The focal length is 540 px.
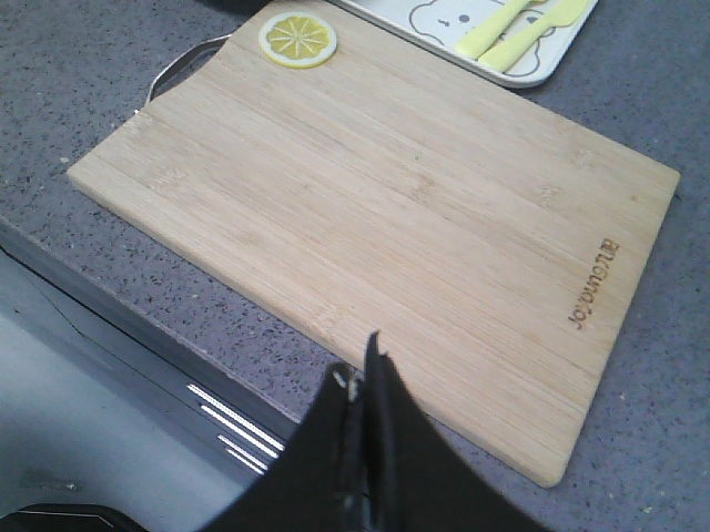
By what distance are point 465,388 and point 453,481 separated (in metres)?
0.229

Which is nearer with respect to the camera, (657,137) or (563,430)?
(563,430)

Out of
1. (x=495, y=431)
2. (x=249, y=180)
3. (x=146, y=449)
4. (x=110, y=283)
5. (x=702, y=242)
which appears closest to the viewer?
(x=495, y=431)

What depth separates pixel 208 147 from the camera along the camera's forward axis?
35.5 cm

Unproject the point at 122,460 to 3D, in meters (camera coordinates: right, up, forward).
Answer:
(-0.393, -0.356, 0.946)

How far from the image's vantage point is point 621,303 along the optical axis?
325 mm

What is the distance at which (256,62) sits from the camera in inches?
15.63

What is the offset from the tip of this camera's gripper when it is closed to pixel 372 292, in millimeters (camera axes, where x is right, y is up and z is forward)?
(9, 9, 198)

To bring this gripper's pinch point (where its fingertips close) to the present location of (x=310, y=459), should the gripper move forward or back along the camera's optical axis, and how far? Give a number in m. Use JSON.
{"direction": "back", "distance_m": 0.040}

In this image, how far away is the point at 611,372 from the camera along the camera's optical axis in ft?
1.052

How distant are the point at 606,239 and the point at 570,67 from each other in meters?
0.181

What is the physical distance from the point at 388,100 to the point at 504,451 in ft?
0.799

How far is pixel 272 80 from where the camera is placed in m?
0.390

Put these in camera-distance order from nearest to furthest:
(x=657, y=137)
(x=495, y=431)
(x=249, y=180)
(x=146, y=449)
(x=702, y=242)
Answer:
(x=495, y=431)
(x=249, y=180)
(x=702, y=242)
(x=657, y=137)
(x=146, y=449)

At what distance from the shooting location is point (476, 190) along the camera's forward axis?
358mm

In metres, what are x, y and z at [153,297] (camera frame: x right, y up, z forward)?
(-0.114, -0.026, 0.317)

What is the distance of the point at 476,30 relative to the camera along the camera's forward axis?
1.471 feet

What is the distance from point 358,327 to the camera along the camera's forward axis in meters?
0.303

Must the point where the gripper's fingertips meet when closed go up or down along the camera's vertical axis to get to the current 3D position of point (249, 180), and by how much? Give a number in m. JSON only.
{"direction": "up", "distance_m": 0.078}

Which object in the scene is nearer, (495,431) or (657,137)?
(495,431)

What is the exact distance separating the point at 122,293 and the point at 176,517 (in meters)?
0.748

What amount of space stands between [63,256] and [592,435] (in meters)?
0.318

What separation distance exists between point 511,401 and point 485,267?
8.0cm

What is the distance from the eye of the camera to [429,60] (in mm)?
415

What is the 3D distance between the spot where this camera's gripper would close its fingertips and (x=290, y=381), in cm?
19.1

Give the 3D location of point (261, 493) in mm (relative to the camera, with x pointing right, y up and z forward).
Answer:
(-11, -30, 69)

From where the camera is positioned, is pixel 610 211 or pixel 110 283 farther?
pixel 610 211
